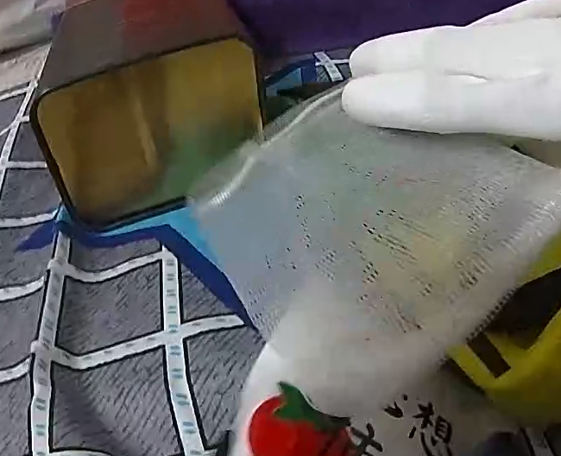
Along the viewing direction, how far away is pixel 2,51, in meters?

Roughly 0.406 m from the viewpoint.

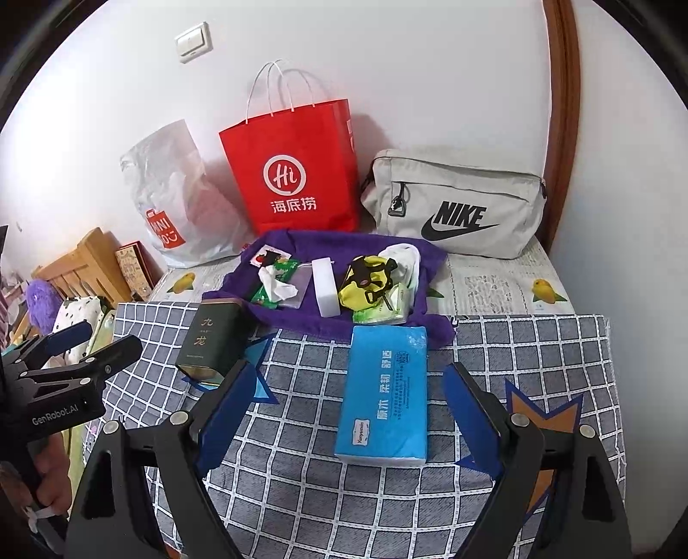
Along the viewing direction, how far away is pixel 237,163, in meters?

Roughly 0.437 m from the viewpoint.

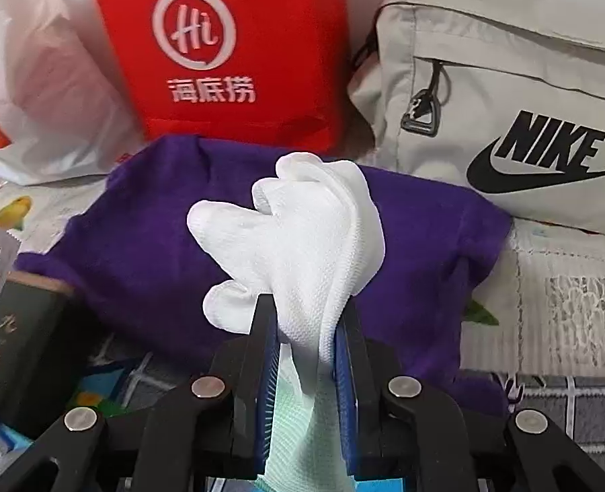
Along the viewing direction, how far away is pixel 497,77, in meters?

Roughly 0.281 m from the viewpoint.

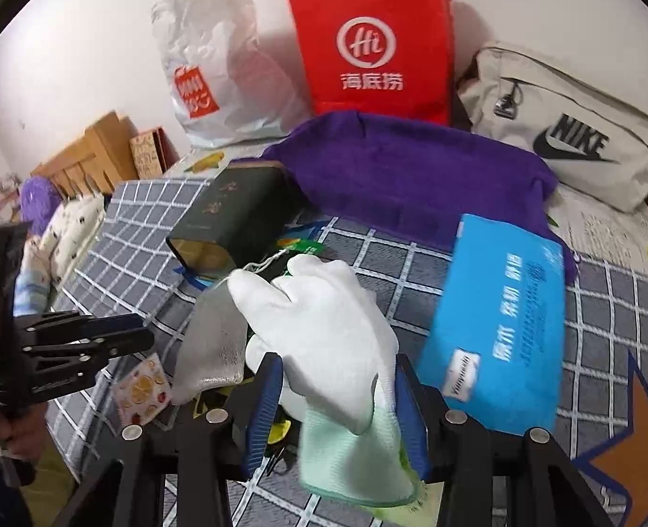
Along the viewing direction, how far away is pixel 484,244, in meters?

Roughly 0.179 m from the viewpoint.

